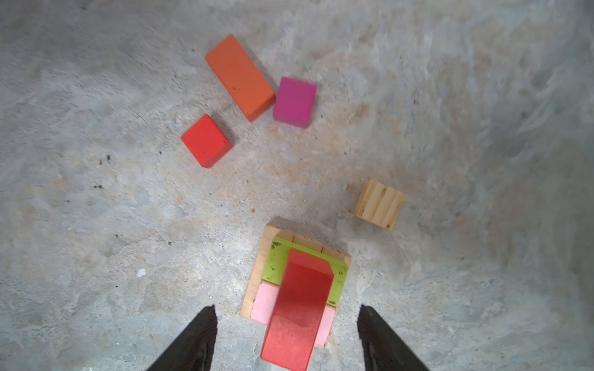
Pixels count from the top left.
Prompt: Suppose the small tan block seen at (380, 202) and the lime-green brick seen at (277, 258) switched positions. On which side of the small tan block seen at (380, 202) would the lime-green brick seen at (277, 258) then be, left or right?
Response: right

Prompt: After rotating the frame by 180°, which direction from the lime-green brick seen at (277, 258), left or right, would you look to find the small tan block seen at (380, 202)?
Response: left

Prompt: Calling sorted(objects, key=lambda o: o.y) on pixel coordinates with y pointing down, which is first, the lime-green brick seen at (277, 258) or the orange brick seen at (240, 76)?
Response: the orange brick

